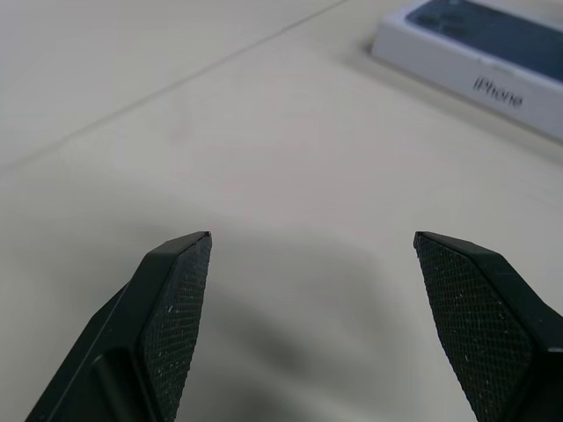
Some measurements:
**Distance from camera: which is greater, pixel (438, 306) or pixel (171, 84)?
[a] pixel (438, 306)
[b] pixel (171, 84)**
[b]

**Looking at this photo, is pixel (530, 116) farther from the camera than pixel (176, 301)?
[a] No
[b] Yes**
[b]

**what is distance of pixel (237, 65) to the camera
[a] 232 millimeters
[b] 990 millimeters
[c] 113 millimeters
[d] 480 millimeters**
[a]

